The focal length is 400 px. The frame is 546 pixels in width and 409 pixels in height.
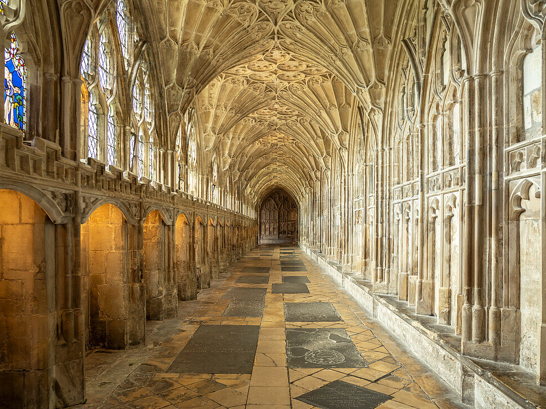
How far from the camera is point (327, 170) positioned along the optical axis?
76.7ft

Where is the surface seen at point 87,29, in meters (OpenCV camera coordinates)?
(-2.50, -2.37, 5.43)

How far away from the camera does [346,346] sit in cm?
729

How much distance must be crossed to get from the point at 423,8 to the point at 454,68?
2.66 meters

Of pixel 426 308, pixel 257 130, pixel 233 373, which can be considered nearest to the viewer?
pixel 233 373

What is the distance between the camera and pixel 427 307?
754 cm

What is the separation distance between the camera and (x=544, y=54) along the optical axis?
4165 millimetres

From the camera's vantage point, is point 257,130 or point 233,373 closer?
point 233,373

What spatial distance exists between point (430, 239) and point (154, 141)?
6.82 meters

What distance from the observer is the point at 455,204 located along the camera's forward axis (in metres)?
6.44

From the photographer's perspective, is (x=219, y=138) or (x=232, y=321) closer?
(x=232, y=321)

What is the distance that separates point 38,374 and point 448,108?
23.6 ft

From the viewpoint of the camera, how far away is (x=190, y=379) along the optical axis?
18.9ft

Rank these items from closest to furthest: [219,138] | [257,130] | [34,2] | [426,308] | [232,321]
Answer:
[34,2] < [426,308] < [232,321] < [219,138] < [257,130]

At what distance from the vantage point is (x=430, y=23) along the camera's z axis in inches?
291

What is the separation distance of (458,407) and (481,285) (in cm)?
154

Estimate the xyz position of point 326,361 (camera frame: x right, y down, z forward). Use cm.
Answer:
(87, 255, 650)

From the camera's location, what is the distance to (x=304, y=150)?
28363 mm

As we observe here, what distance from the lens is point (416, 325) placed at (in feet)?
22.4

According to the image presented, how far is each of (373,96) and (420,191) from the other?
4302 mm

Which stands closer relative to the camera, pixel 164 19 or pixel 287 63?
pixel 164 19

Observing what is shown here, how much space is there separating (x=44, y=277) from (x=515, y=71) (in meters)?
6.25

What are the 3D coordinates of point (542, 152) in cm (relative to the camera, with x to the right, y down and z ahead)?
(282, -54, 415)
